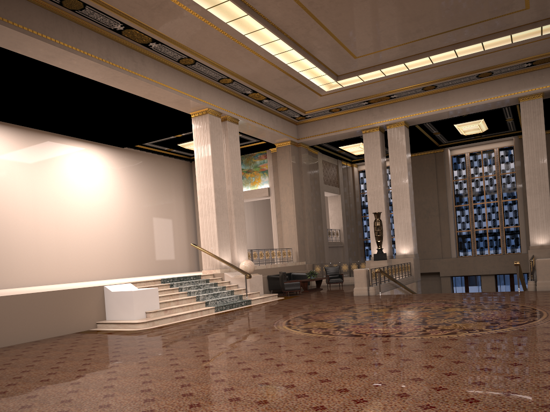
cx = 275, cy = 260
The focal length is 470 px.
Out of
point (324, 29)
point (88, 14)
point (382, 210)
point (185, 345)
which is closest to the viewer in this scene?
point (185, 345)

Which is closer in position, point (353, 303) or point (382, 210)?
point (353, 303)

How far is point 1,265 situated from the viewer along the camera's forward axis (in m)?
14.9

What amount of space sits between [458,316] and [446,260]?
54.0ft

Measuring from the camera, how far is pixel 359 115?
1940 centimetres

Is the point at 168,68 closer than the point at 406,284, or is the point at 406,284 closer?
the point at 168,68

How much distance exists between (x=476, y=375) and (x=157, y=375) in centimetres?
354

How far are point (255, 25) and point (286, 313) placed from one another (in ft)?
24.3

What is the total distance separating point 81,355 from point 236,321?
11.7ft

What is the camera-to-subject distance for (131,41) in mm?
12332

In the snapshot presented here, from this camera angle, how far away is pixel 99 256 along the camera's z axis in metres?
18.2

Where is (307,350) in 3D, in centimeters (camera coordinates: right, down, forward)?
(45, 124, 655)

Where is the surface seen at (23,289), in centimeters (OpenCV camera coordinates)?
(-690, 80, 1298)

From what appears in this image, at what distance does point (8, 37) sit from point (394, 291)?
12.7 metres

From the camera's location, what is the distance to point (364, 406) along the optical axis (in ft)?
13.0

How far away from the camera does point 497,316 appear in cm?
839

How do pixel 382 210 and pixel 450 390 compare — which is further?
pixel 382 210

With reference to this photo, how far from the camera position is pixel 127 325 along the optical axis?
34.1ft

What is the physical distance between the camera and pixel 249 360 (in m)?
6.16

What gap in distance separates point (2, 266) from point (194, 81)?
8400 millimetres

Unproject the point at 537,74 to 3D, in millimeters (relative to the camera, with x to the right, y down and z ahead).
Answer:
(9016, -6366, 16227)

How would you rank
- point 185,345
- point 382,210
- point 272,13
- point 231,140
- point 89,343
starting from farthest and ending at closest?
point 382,210 → point 231,140 → point 272,13 → point 89,343 → point 185,345

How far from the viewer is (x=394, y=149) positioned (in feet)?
62.0
